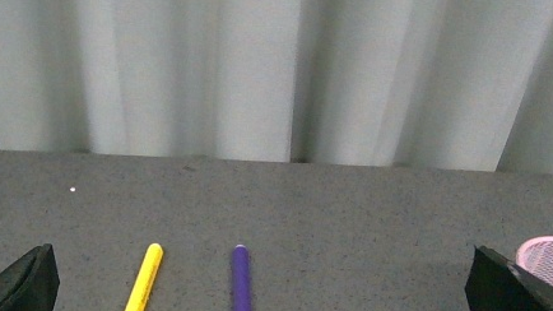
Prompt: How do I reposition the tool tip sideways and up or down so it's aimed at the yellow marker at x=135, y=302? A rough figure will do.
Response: 7 centimeters to the left, then 25 centimeters down

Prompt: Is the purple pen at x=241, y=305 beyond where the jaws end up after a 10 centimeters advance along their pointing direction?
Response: Yes

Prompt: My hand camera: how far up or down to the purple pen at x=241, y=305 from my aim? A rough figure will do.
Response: 26 centimeters down

